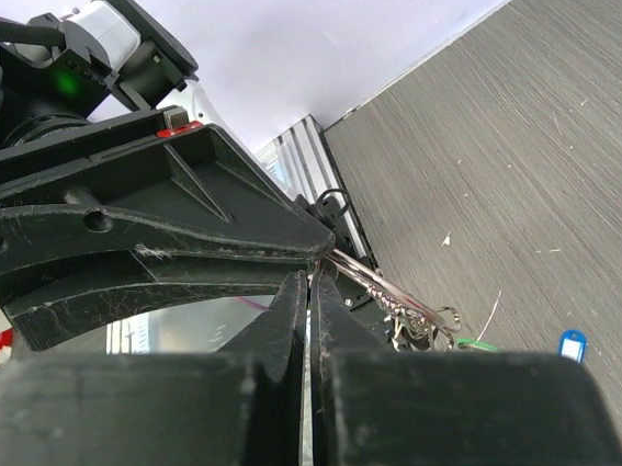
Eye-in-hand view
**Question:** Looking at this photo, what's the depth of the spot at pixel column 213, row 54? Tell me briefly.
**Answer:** The range from the camera to the spot at pixel column 213, row 54 is 0.704 metres.

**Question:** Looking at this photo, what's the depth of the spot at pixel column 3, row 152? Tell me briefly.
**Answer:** The range from the camera to the spot at pixel column 3, row 152 is 0.154 metres.

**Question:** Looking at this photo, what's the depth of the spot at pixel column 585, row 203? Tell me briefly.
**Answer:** The range from the camera to the spot at pixel column 585, row 203 is 0.489 metres.

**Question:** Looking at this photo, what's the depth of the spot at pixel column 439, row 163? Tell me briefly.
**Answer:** The range from the camera to the spot at pixel column 439, row 163 is 0.625 metres.

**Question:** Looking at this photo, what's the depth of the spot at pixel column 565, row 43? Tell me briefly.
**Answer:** The range from the camera to the spot at pixel column 565, row 43 is 0.589 metres.

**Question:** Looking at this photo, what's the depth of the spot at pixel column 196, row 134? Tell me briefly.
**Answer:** The range from the camera to the spot at pixel column 196, row 134 is 0.179 metres.

